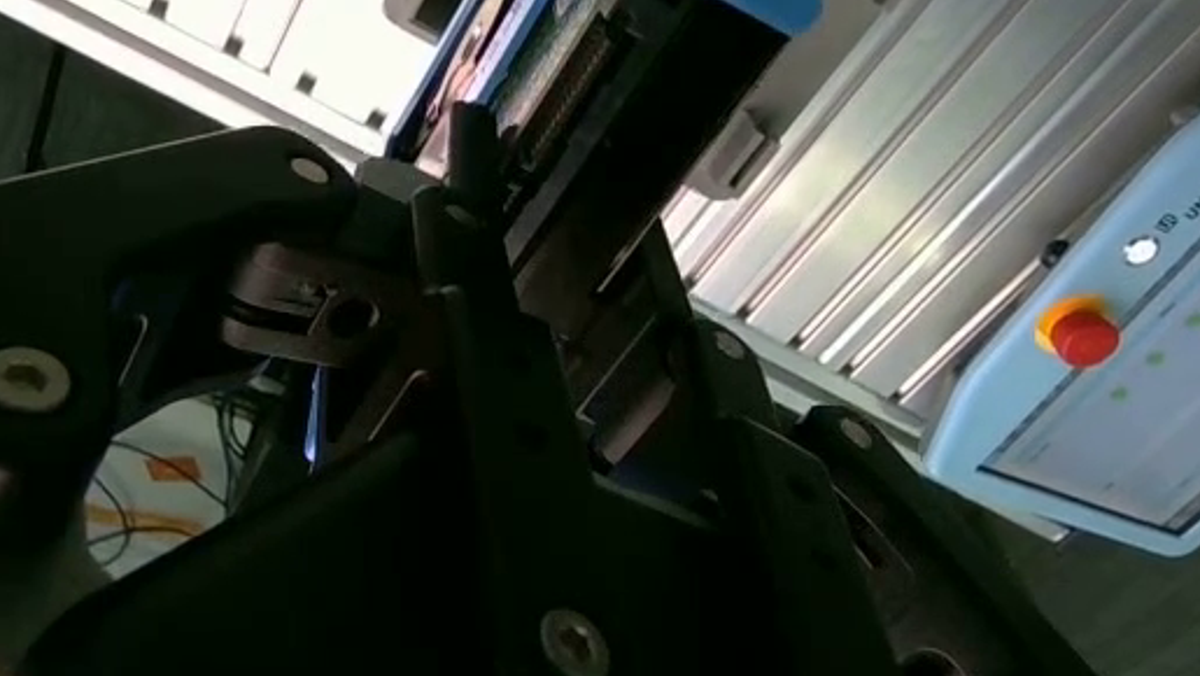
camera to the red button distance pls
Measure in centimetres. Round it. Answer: approx. 47 centimeters
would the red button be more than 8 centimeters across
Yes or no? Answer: no
